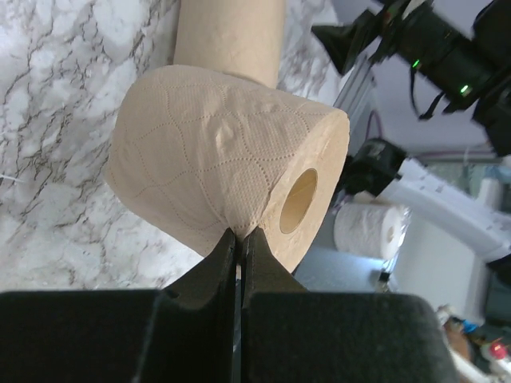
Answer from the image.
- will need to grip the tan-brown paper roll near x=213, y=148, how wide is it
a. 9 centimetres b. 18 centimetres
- a. 9 centimetres
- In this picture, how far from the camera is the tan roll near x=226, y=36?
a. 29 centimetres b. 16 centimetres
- a. 29 centimetres
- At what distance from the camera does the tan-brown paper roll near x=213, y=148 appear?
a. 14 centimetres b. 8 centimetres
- a. 14 centimetres
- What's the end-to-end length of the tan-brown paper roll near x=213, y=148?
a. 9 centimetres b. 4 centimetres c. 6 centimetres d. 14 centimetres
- d. 14 centimetres
